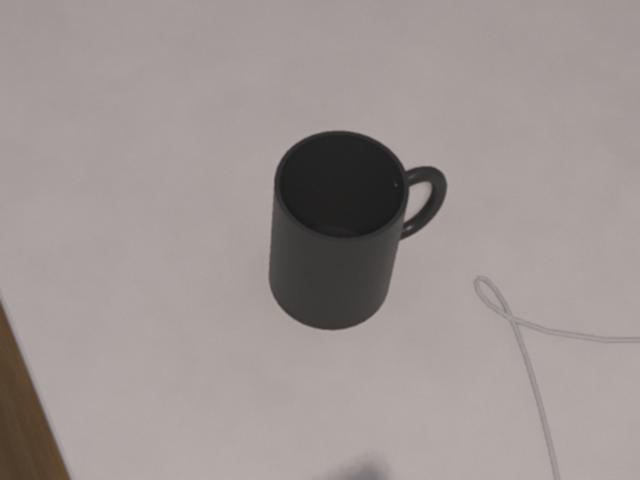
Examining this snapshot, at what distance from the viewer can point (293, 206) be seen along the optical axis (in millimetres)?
805

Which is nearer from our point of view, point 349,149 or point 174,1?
point 349,149

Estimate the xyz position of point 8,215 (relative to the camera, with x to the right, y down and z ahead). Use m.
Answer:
(-0.204, -0.016, 0.836)

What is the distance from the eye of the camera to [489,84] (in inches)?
36.30

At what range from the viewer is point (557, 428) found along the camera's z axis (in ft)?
2.559

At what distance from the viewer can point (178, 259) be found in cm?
82.7

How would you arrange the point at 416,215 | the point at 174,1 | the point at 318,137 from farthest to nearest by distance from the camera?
the point at 174,1
the point at 416,215
the point at 318,137

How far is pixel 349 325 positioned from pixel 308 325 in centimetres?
2.6

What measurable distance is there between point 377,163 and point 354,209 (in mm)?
60

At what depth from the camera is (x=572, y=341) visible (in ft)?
2.668

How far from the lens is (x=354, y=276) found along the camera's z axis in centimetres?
75.2

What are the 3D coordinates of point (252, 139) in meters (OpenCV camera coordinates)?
(-0.047, -0.070, 0.882)

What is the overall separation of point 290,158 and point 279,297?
0.327 ft

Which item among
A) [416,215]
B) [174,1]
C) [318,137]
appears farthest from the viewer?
[174,1]

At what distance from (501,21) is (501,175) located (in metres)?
0.142

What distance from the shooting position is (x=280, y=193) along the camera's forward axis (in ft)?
2.510

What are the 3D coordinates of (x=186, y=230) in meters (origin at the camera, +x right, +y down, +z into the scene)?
(-0.088, -0.006, 0.839)

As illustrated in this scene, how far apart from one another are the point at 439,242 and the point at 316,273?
5.01 inches

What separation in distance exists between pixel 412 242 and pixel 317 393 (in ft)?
0.421

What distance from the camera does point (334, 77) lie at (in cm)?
91.6

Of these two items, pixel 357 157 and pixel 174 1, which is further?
pixel 174 1

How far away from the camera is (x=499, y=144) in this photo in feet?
2.931
